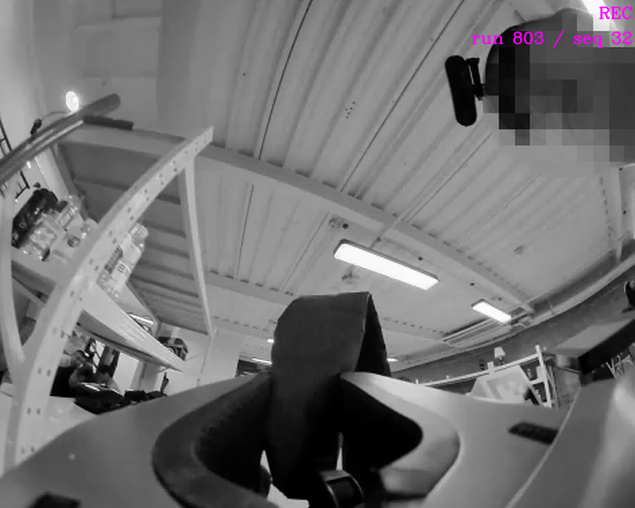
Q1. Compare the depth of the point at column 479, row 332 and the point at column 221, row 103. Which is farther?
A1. The point at column 479, row 332

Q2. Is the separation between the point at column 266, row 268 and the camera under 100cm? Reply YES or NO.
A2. NO

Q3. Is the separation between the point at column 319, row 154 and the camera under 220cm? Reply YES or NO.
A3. YES

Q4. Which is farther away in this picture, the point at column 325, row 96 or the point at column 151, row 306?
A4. The point at column 151, row 306

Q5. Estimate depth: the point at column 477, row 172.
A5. Around 138cm

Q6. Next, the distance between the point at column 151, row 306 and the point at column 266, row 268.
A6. Around 146cm

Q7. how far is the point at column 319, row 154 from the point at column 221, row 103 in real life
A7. Around 78cm

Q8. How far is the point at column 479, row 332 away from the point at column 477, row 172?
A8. Around 356cm

